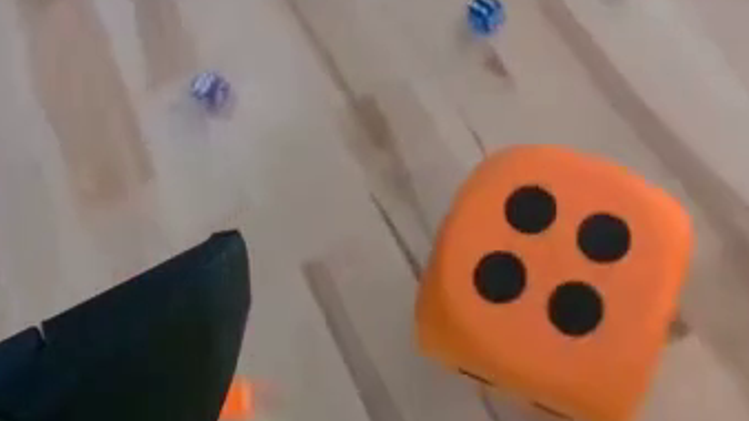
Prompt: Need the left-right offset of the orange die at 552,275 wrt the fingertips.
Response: Right: 1.7 cm.

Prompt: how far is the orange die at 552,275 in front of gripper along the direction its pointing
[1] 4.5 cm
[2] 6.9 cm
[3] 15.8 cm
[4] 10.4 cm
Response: 4

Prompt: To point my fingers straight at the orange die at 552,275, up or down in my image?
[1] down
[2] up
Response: 1

